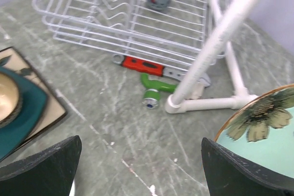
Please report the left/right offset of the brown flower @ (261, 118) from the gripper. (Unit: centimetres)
right by 15
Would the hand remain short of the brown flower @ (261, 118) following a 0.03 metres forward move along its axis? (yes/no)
yes
